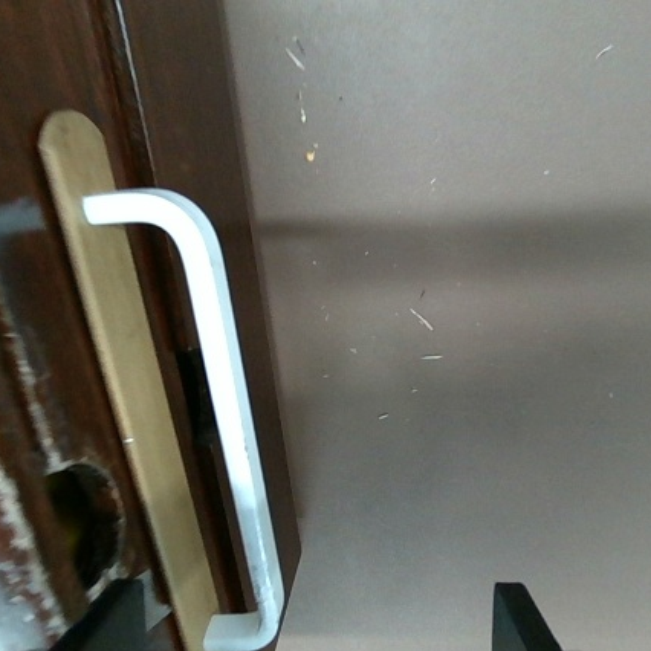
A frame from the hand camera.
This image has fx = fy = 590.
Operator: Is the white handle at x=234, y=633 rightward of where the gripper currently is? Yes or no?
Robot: No.
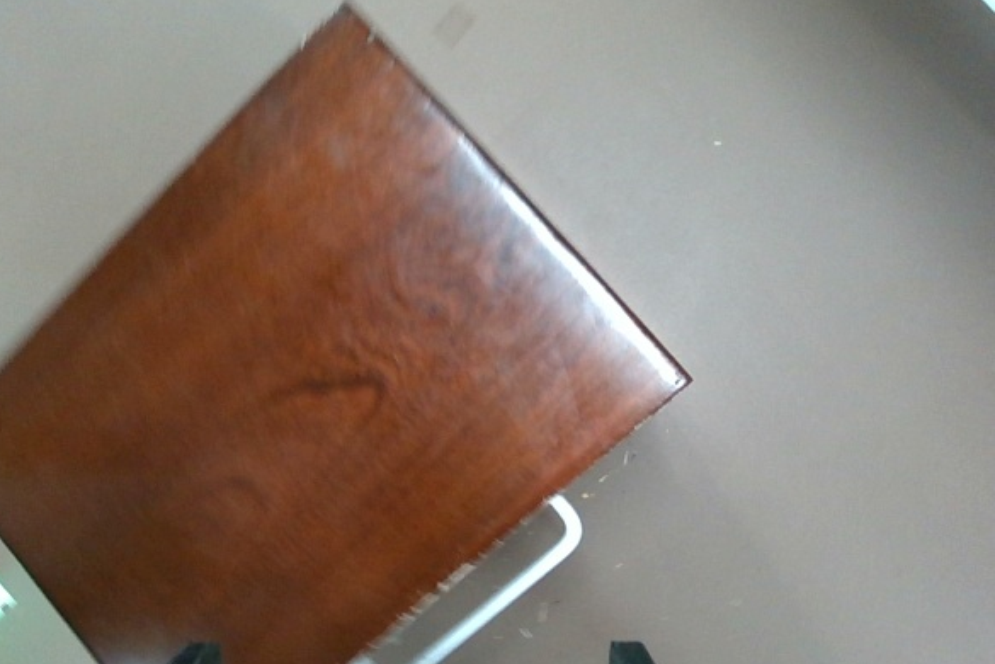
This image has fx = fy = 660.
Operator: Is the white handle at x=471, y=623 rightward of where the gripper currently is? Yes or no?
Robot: Yes.
